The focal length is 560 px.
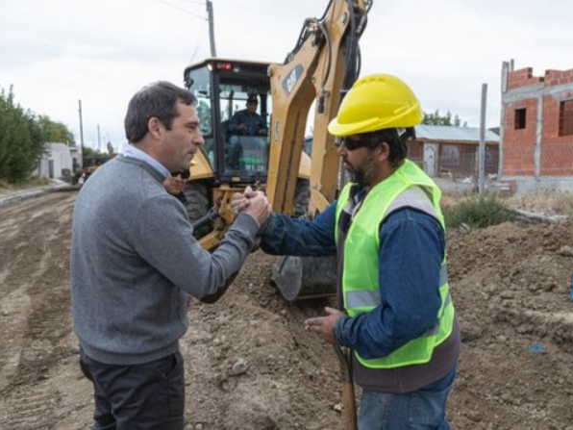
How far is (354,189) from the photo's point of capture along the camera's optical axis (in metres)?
2.25

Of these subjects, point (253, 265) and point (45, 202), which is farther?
point (45, 202)

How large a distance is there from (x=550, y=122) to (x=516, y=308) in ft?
39.2

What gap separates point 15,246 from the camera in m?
10.8

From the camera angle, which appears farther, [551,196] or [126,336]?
[551,196]

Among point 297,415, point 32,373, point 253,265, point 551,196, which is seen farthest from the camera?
point 551,196

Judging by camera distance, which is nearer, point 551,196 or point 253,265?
point 253,265

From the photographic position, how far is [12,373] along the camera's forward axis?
4770mm

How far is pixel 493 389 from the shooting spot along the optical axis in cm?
434

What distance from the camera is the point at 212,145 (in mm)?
8155

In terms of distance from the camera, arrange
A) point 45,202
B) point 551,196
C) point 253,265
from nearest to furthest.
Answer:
point 253,265 → point 551,196 → point 45,202

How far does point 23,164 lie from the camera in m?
29.3

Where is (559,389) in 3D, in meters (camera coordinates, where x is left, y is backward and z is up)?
(-2.08, -4.25, -1.33)

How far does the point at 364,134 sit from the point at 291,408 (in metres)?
2.35

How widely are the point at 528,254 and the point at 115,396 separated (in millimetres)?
5575

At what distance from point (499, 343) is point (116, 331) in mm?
3992

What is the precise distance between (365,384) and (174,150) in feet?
3.65

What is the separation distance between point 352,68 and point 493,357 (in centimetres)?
270

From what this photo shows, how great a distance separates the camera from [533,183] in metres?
16.1

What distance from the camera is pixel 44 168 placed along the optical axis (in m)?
41.1

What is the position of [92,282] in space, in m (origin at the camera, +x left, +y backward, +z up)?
(0.69, -2.04, -0.24)

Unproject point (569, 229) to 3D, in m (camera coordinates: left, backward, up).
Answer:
(-3.37, -6.62, -0.17)

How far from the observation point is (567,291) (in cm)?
569
